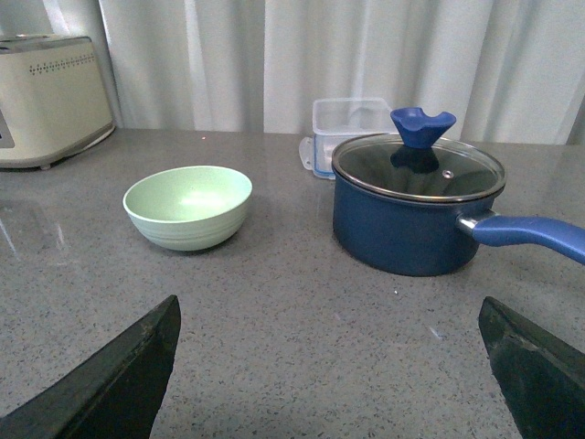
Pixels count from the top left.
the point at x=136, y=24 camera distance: 25.6 inches
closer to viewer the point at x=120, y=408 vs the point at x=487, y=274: the point at x=120, y=408
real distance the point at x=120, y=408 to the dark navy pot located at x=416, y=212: 10.8 inches
